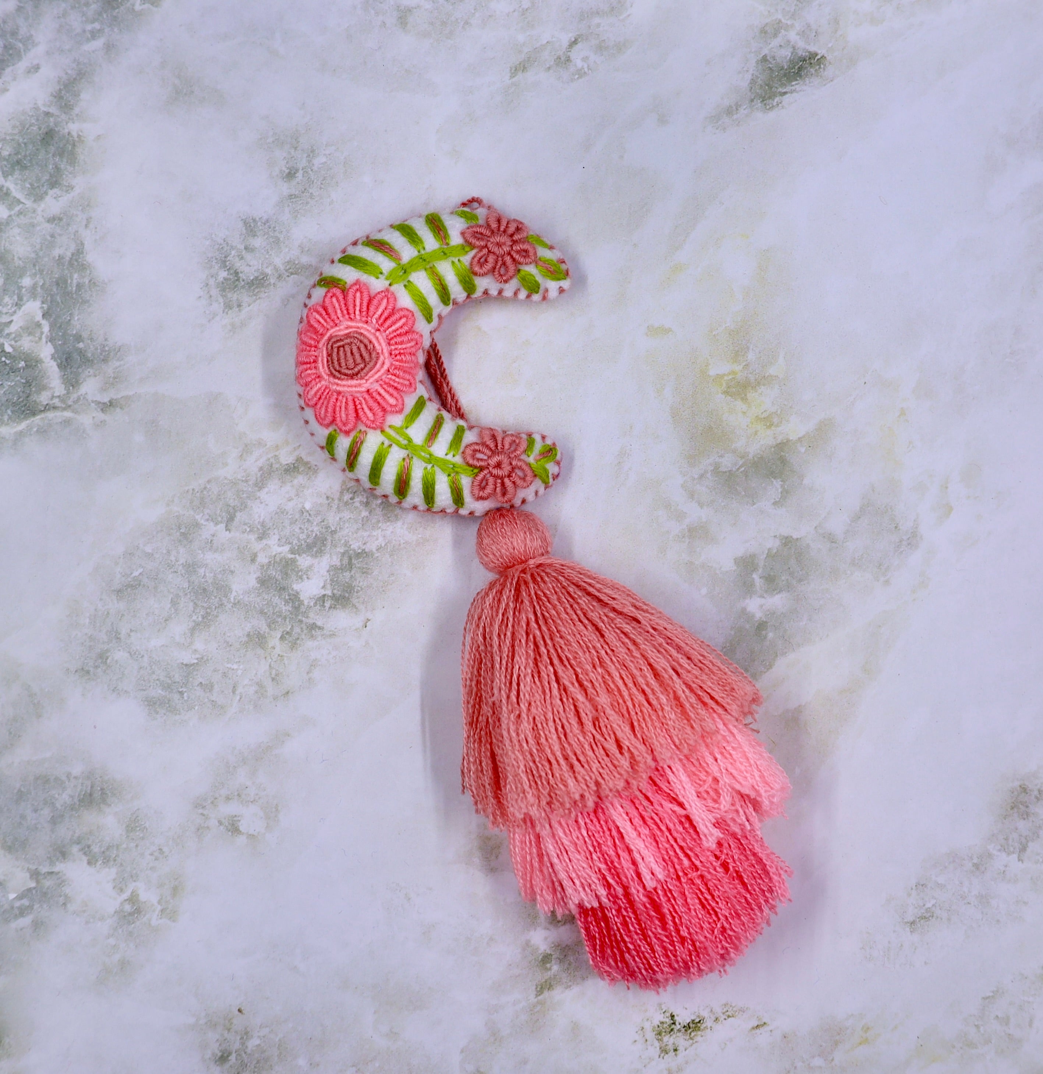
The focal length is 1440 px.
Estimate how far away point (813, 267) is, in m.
0.369
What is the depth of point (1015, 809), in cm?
36.6
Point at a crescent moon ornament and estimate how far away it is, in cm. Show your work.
Position in the image: (549, 627)
Opposite edges: (366, 235), (721, 971)
Size in pixels = sqrt((721 - 366)^2 + (971 - 235)^2) = 817 px
Actual size: about 19.3 cm
Depth = focal length * actual size / size in pixels = 1440 * 19.3 / 817 = 34.0 cm
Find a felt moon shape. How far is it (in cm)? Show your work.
Position in the image: (402, 348)
Opposite edges: (415, 507), (428, 213)
Size in pixels = sqrt((428 - 415)^2 + (507 - 213)^2) = 294 px
Actual size: about 7.1 cm
Depth = focal length * actual size / size in pixels = 1440 * 7.1 / 294 = 34.8 cm
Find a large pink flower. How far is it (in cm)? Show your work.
Position in the image: (357, 358)
Opposite edges: (347, 432), (365, 284)
Size in pixels = sqrt((365 - 347)^2 + (432 - 284)^2) = 149 px
Actual size: about 3.5 cm
Depth = focal length * actual size / size in pixels = 1440 * 3.5 / 149 = 33.8 cm
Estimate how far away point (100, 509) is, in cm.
36.4
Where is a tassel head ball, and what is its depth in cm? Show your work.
Position in the image: (511, 539)
Opposite edges: (478, 547), (549, 531)
Size in pixels = sqrt((549 - 478)^2 + (547 - 531)^2) = 73 px
Actual size: about 1.8 cm
Depth = focal length * actual size / size in pixels = 1440 * 1.8 / 73 = 35.5 cm
